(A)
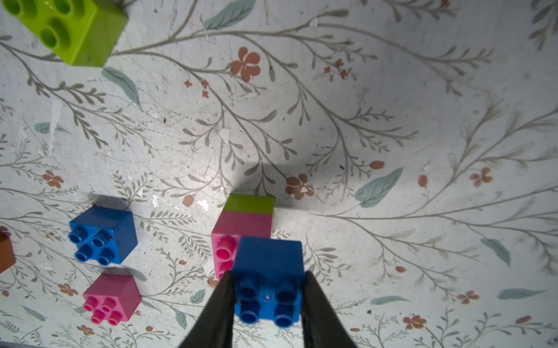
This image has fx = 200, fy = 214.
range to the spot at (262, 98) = 112mm.
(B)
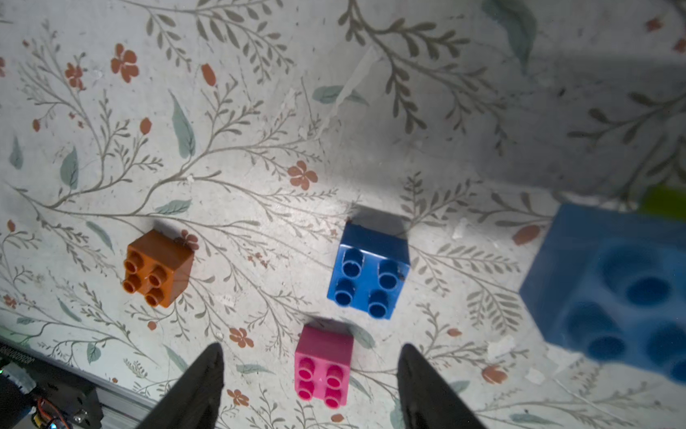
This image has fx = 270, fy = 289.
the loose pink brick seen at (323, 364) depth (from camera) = 154mm.
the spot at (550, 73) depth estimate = 104mm.
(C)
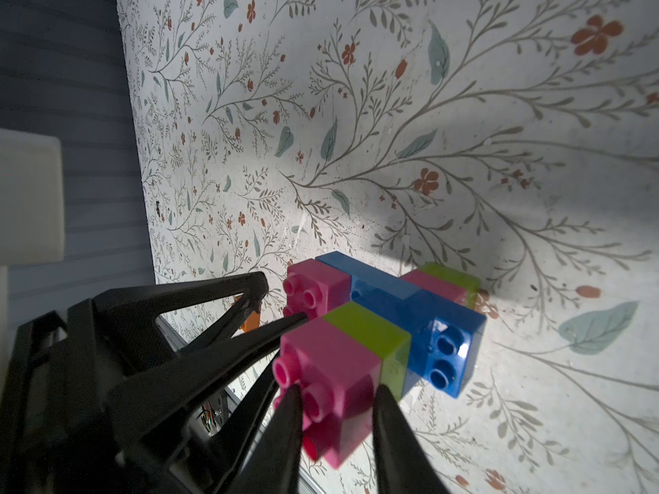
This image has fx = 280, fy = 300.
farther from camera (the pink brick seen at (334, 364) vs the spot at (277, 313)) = The spot at (277, 313).
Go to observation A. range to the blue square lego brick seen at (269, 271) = 84mm.
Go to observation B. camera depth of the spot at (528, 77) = 105mm.
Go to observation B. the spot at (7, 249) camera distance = 198mm.
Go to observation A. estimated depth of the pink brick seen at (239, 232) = 109mm.
